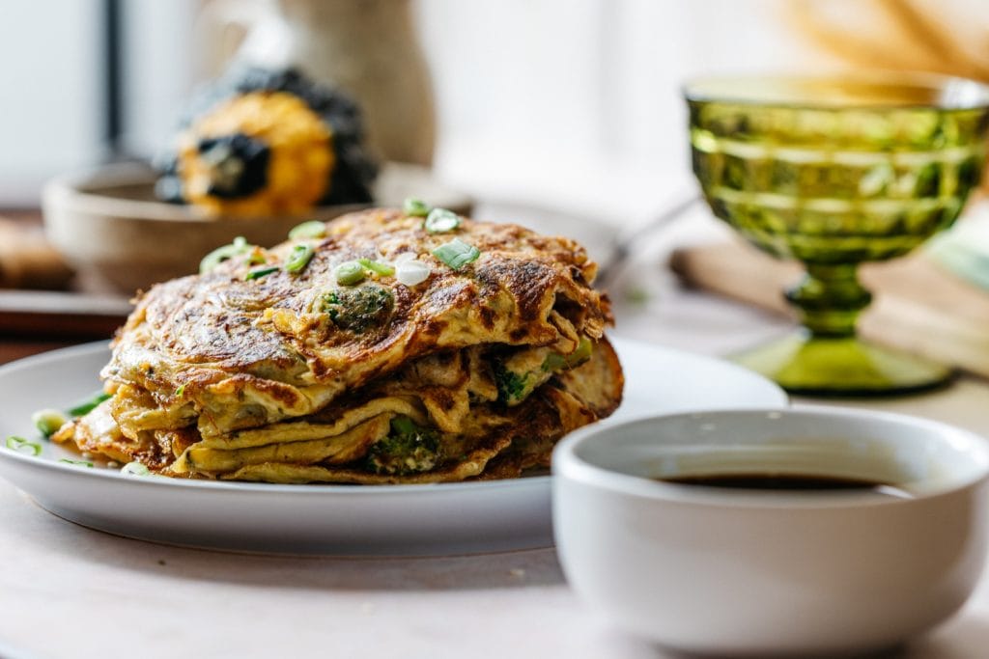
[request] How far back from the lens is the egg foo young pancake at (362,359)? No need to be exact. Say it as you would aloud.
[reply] five hundred thirty-nine millimetres
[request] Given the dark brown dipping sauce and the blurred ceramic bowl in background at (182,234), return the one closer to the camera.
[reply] the dark brown dipping sauce
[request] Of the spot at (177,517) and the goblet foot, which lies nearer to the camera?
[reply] the spot at (177,517)
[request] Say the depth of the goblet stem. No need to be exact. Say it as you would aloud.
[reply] seven hundred fifty-seven millimetres
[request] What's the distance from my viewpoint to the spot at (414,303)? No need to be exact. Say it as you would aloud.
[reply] five hundred fifty-two millimetres
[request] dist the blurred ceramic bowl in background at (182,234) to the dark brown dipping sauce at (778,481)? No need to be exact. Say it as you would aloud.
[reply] three hundred sixteen millimetres
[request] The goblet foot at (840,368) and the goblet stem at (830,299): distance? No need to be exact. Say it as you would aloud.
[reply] twenty-nine millimetres
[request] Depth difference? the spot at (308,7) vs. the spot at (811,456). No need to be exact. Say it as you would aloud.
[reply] four hundred sixty millimetres
